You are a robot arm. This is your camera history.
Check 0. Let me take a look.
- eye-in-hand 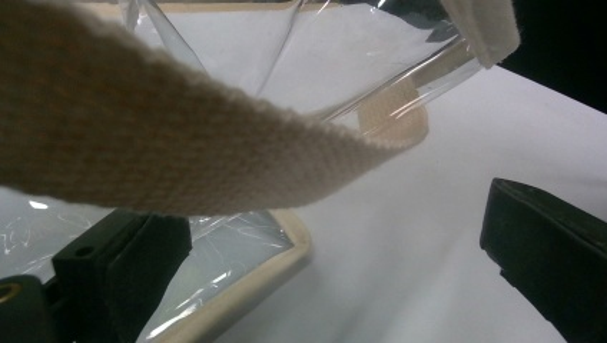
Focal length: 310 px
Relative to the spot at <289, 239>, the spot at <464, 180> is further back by eighty-nine millimetres.
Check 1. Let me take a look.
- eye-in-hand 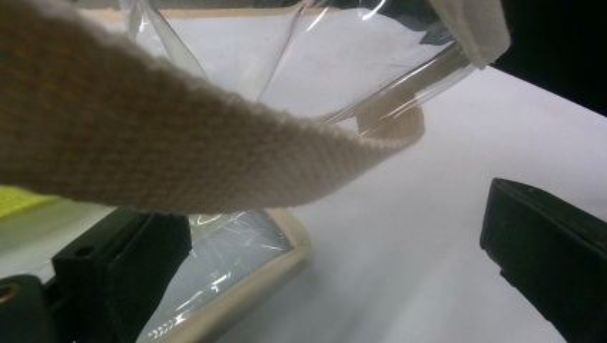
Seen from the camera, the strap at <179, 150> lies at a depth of forty-one millimetres.
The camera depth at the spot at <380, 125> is one hundred twenty millimetres.
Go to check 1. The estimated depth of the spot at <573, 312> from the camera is sixty-five millimetres.
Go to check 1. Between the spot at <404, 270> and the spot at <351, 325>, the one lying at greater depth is the spot at <404, 270>.
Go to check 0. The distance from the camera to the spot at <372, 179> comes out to two hundred thirty-two millimetres.
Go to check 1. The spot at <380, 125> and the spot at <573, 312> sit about seventy-seven millimetres from each other.
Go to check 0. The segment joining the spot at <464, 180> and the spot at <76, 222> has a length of two hundred seventy millimetres.
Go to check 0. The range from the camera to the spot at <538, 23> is five hundred thirty-four millimetres.
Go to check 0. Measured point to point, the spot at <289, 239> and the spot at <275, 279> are twenty-four millimetres apart.
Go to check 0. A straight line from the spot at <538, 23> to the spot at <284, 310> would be six hundred fifty-four millimetres long.
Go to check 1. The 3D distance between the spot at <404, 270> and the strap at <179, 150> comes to one hundred seventy-one millimetres.
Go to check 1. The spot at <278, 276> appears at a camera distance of one hundred fifty-five millimetres.
